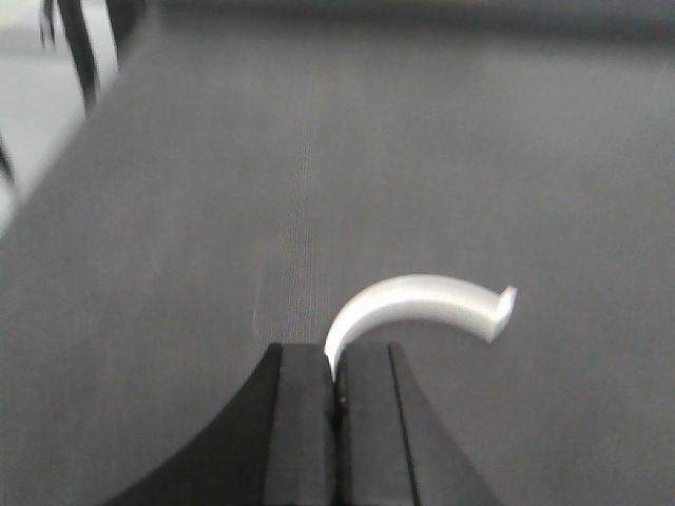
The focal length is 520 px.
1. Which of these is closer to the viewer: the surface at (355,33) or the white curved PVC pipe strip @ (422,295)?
white curved PVC pipe strip @ (422,295)
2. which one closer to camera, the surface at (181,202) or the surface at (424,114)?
surface at (181,202)
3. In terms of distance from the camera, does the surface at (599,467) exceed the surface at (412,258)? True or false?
False
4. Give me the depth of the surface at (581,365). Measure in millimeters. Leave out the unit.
377
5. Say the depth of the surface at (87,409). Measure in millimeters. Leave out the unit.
329
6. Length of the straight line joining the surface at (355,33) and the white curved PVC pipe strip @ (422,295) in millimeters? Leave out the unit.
462
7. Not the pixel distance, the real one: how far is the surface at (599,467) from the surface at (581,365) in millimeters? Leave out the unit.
74
